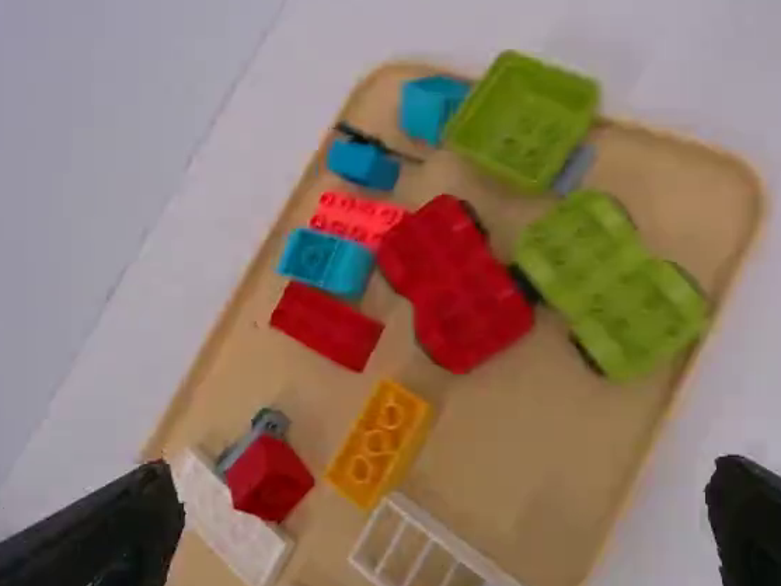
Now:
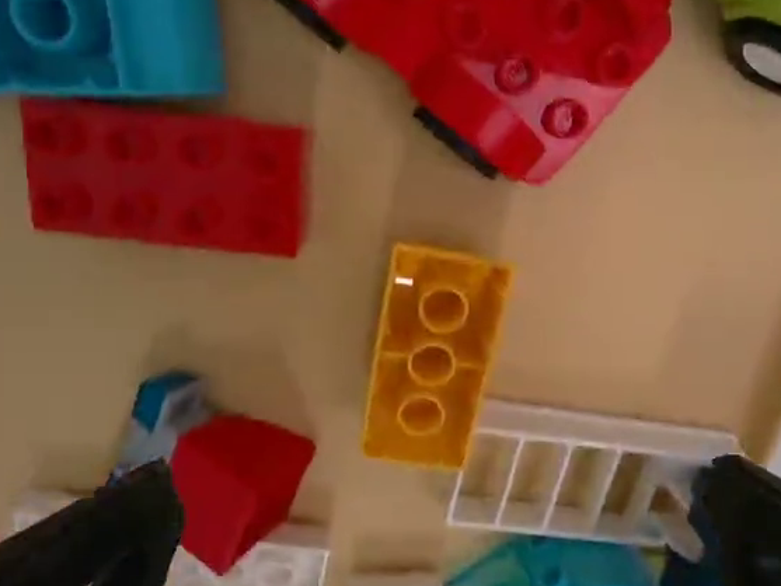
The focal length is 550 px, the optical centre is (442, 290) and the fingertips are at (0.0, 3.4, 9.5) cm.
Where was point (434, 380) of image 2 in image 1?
[372, 452]
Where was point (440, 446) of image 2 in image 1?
[361, 492]
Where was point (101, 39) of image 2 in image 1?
[323, 268]
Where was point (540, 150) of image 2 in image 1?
[459, 359]
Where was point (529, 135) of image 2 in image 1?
[453, 349]
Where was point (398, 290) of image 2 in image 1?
[376, 399]
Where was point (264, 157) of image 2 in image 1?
[355, 324]
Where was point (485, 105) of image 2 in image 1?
[433, 330]
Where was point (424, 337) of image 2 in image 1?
[376, 426]
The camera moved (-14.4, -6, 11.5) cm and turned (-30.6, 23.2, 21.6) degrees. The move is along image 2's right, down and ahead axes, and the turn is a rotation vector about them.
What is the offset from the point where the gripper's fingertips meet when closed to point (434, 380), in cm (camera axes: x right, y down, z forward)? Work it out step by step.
Match in image 1: (372, 452)
Lens distortion: small
With the camera's turn undone = (372, 452) rotated by (30.6, -23.2, -21.6) degrees = (141, 218)
Shift in x = 141 − 434 = -293 px
Pixels from centre = 141 − 442 = -301 px
Depth = (focal length × move right − pixels from centre × move ahead) ÷ shift = (550 × (-14.4) − (-301) × 11.5) ÷ (-293) = (-7920 − (-3461.5)) ÷ (-293) = -4458.5 ÷ (-293) = 15.2 cm
Right of the camera = (x − centre x) × depth ÷ focal length = (434 − 442) × 15.2 ÷ 550 = -0.2 cm
Down from the camera = (y − centre y) × depth ÷ focal length = (380 − 290) × 15.2 ÷ 550 = 2.5 cm
Offset = (right, down, depth) − fingertips = (-0.2, 2.5, 15.2) − (0.0, 3.4, 9.5) = (-0.2, -0.9, 5.7) cm
If I closed now, would that point be between the fingertips? no
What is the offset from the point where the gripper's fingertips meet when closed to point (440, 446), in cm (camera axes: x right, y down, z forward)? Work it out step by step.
Match in image 1: (361, 492)
Lens distortion: small
With the camera's turn undone = (361, 492) rotated by (30.6, -23.2, -21.6) degrees = (152, 260)
Shift in x = 152 − 440 = -288 px
Pixels from centre = 152 − 442 = -290 px
Depth = (focal length × move right − pixels from centre × move ahead) ÷ shift = (550 × (-14.4) − (-290) × 11.5) ÷ (-288) = (-7920 − (-3335)) ÷ (-288) = -4585 ÷ (-288) = 15.9 cm
Right of the camera = (x − centre x) × depth ÷ focal length = (440 − 442) × 15.9 ÷ 550 = -0.1 cm
Down from the camera = (y − centre y) × depth ÷ focal length = (446 − 290) × 15.9 ÷ 550 = 4.5 cm
Offset = (right, down, depth) − fingertips = (-0.1, 4.5, 15.9) − (0.0, 3.4, 9.5) = (-0.1, 1.1, 6.4) cm
If I closed now, would that point be between the fingertips? no
